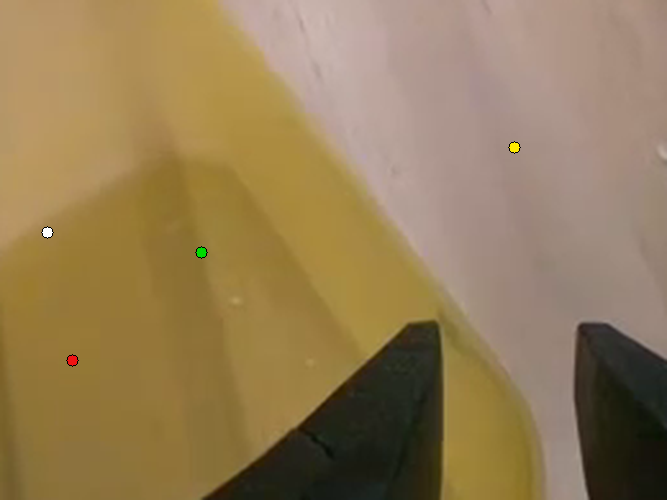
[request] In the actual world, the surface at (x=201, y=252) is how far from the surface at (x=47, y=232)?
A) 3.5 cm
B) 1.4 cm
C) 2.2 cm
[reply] A) 3.5 cm
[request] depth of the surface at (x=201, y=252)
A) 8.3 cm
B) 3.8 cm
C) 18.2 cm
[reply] C) 18.2 cm
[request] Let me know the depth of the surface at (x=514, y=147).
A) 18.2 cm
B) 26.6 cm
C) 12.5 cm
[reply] A) 18.2 cm
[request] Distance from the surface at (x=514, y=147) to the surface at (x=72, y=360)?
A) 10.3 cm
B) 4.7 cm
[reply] A) 10.3 cm
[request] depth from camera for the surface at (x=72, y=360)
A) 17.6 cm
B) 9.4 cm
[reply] A) 17.6 cm
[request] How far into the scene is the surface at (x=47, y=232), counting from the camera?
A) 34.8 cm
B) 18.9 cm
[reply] B) 18.9 cm
